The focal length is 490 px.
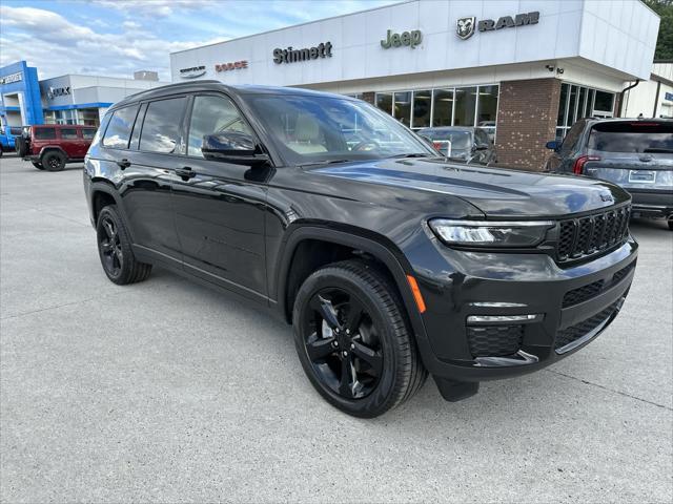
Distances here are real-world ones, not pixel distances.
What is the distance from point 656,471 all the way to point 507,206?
56.7 inches

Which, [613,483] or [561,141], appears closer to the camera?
[613,483]

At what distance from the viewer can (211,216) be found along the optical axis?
3422mm

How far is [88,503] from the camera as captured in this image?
2094 millimetres

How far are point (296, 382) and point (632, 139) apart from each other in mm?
6325

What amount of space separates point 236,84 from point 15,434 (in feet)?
8.26

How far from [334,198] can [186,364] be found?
165 cm

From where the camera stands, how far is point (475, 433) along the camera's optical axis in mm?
2598

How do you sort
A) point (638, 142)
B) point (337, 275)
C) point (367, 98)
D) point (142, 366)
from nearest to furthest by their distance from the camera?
point (337, 275), point (142, 366), point (638, 142), point (367, 98)

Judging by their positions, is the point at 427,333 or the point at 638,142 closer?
the point at 427,333

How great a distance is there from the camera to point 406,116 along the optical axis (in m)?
20.0

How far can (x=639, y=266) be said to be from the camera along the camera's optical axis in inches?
230

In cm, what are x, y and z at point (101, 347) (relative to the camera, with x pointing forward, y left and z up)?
(362, 174, -70)

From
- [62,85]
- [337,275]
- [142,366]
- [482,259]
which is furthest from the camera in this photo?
[62,85]

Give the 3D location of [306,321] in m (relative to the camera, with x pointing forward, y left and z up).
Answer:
(2.85, 0.17, -0.41)

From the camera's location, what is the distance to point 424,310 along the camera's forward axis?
220cm

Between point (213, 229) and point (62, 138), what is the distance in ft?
72.5

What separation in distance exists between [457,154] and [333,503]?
369 inches

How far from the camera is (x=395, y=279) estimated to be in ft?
7.53

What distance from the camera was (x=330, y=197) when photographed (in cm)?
259

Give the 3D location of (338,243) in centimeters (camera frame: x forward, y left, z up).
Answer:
(254, -1, 5)

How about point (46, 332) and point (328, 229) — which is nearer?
point (328, 229)

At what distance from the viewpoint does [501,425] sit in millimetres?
2658
